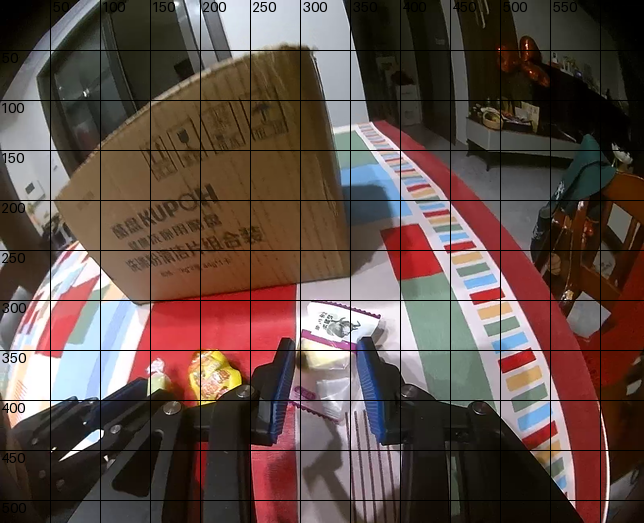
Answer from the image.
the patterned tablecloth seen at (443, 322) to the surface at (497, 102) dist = 2543 millimeters
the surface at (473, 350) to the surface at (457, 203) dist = 153 millimeters
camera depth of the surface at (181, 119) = 86 millimeters
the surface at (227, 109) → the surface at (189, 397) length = 171 millimeters
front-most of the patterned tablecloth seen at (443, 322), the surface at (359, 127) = The patterned tablecloth seen at (443, 322)
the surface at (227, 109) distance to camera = 87 millimeters
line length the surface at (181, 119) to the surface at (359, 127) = 479 millimeters
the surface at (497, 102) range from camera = 1420 millimeters
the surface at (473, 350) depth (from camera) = 120 millimeters
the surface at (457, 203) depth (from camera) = 211 millimeters
